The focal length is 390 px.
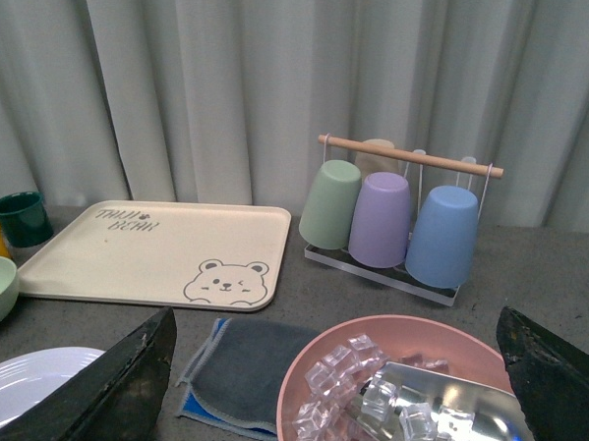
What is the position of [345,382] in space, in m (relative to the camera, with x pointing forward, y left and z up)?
(0.330, -0.044, -0.139)

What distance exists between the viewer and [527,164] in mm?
663

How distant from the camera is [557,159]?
64.4cm

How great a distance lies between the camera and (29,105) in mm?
689

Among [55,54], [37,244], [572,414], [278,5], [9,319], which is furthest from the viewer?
[37,244]

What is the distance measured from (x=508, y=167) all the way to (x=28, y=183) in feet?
2.953

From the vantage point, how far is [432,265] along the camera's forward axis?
0.457 meters

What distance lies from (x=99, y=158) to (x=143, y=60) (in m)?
0.206

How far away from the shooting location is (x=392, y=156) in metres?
0.541

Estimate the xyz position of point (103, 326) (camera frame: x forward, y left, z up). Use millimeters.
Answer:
(489, 240, -134)

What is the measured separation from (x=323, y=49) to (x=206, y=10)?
0.173m

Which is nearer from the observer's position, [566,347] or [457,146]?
[566,347]

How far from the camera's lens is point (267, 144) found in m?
0.678

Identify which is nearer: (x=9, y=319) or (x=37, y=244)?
(x=9, y=319)

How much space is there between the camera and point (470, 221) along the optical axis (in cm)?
42.8

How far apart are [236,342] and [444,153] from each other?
0.476 m

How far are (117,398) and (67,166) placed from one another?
79.2 centimetres

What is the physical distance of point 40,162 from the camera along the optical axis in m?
0.750

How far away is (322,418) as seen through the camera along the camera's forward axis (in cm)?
30.9

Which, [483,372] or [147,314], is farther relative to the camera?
[147,314]

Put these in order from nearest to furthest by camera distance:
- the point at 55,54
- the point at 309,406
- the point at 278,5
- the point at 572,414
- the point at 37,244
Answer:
the point at 572,414 < the point at 309,406 < the point at 278,5 < the point at 55,54 < the point at 37,244

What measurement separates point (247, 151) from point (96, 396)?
64.0cm

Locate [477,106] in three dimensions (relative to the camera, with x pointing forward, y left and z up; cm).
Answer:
(60.8, -28.5, 17.8)
